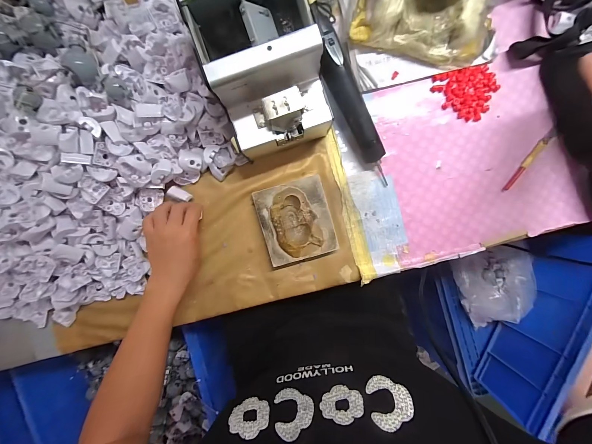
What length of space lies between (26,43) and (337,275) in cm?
52.3

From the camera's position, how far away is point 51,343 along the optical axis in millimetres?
478

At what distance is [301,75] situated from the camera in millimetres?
318

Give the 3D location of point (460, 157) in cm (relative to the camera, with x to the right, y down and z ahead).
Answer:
(25.4, -10.0, 41.1)

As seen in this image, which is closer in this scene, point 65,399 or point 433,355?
point 65,399

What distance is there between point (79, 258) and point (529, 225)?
676 millimetres

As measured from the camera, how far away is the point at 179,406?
65.9 cm

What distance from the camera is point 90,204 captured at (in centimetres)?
36.2

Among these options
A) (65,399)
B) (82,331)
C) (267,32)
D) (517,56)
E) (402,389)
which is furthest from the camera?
(65,399)

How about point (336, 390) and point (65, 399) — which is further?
point (65, 399)

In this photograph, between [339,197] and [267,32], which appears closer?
[267,32]

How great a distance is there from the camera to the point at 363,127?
1.225 feet

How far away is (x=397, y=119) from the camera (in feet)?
1.345

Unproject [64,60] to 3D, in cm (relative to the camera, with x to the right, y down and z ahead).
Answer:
(-30.0, -20.9, 34.5)

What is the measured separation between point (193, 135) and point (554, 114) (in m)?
0.548

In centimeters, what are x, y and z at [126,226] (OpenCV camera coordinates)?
(-24.6, 0.7, 38.8)

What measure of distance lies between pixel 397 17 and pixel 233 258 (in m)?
0.412

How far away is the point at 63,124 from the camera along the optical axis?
0.339 m

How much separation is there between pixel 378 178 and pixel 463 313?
66.8 cm

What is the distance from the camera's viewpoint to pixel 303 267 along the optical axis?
423 mm

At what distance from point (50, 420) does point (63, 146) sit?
0.933m

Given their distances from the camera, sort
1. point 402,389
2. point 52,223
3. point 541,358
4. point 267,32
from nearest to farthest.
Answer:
point 402,389 < point 267,32 < point 52,223 < point 541,358

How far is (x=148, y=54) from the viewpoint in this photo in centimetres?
36.4
